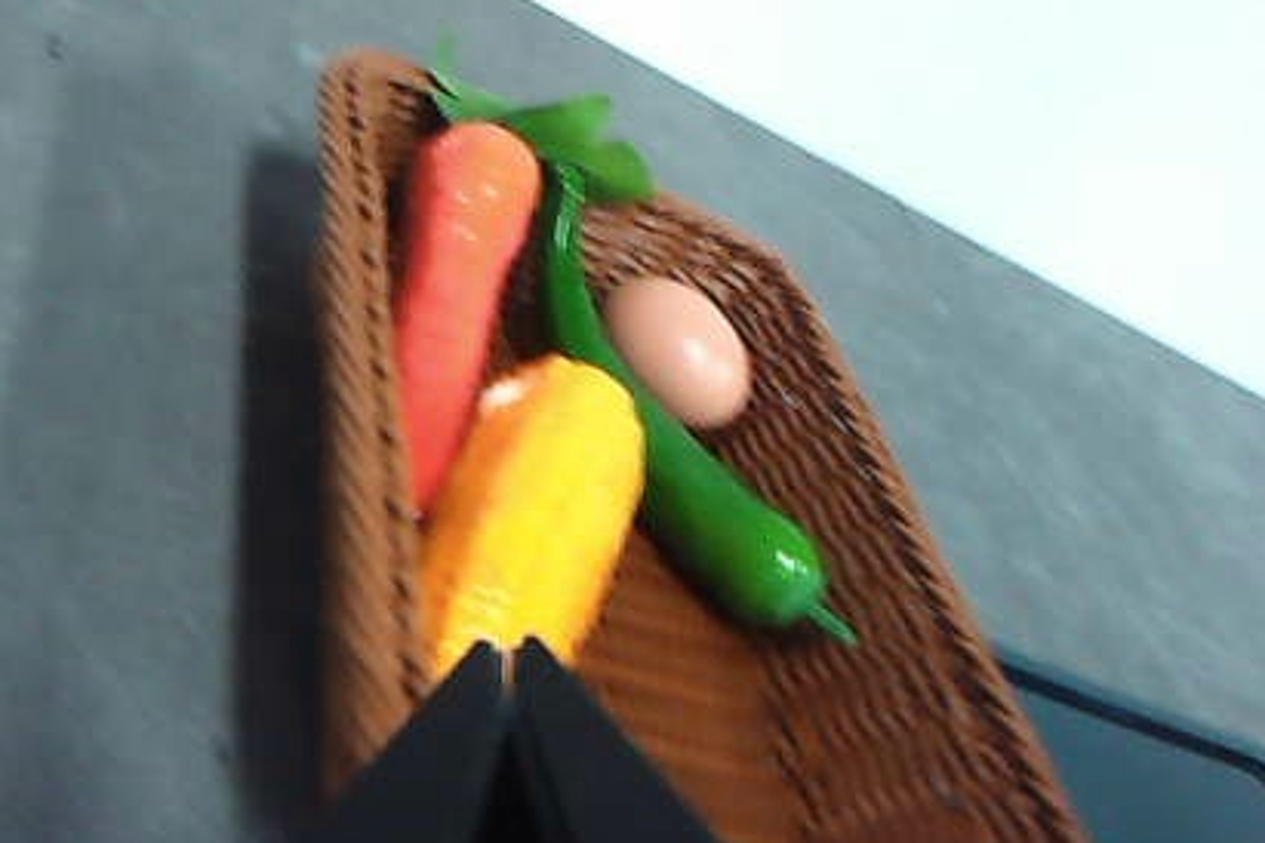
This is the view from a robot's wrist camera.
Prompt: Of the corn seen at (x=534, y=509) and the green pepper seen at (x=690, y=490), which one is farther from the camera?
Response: green pepper

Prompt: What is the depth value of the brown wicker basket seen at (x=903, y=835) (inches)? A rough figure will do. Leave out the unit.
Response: 14

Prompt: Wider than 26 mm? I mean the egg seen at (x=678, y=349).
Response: Yes.

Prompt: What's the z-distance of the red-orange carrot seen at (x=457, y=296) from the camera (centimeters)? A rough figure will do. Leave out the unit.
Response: 39

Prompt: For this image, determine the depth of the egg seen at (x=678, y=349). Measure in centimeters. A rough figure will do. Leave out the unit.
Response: 46

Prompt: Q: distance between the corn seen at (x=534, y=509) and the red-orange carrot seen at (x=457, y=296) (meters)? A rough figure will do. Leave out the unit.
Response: 0.09

